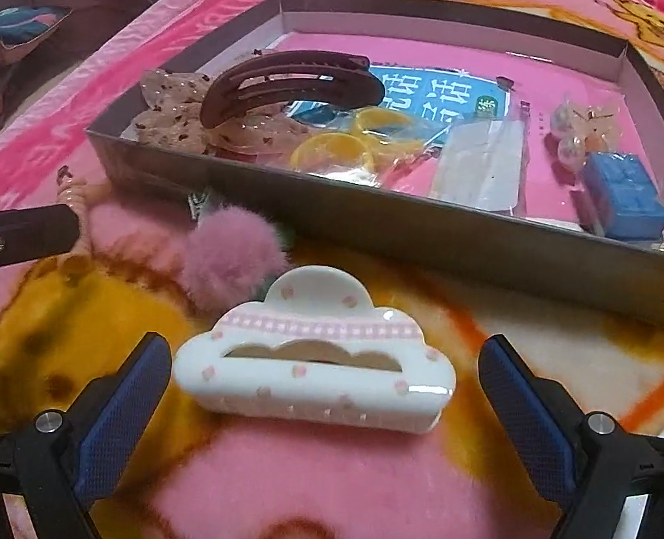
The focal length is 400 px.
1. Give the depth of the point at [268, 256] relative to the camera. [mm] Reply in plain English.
The z-distance from the camera to the point at [268, 256] is 135 mm.
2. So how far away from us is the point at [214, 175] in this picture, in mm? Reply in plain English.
Along the camera's viewing axis, the point at [214, 175] is 147 mm out.
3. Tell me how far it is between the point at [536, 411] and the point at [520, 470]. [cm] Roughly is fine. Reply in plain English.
Between the point at [536, 411] and the point at [520, 470], the distance is 3 cm.
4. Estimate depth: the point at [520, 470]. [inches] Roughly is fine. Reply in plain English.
Along the camera's viewing axis, the point at [520, 470] is 4 in out.
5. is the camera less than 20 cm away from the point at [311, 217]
Yes.
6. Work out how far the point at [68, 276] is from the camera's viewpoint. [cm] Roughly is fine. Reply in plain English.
Seen from the camera, the point at [68, 276] lies at a depth of 15 cm.
